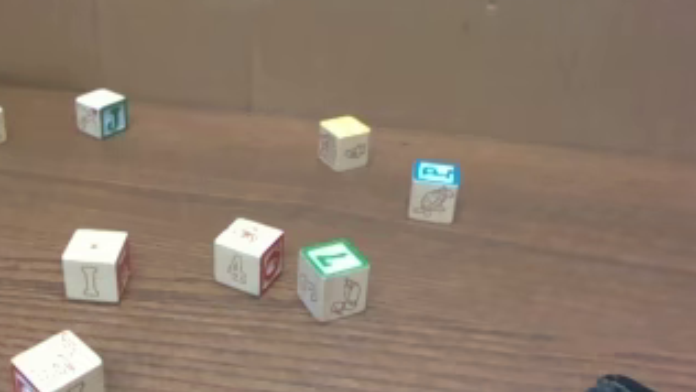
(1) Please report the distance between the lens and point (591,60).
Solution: ~582 millimetres
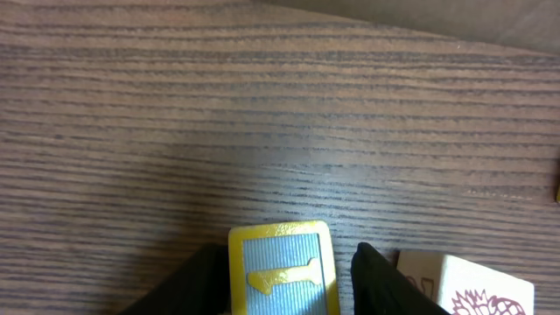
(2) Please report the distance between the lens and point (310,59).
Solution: ~137 millimetres
